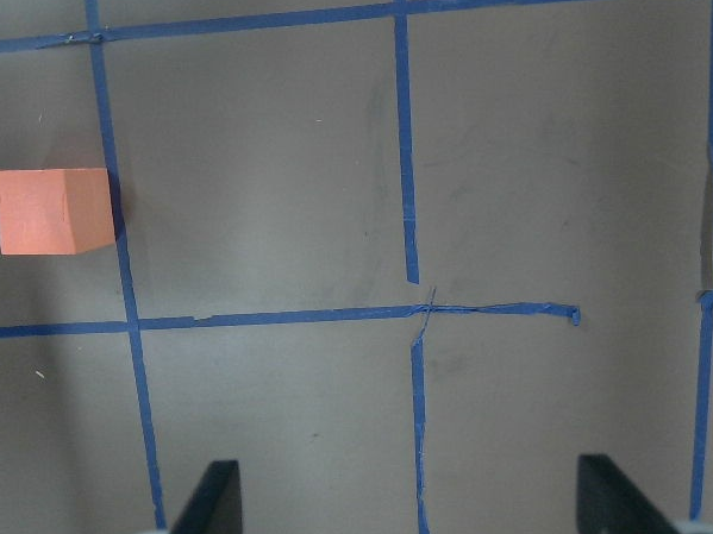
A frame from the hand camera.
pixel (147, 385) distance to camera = 49.1 cm
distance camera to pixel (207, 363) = 48.3 cm
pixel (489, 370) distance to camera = 46.6 cm
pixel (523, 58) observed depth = 41.9 cm
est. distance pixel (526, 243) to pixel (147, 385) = 34.9 cm
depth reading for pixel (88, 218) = 43.0 cm
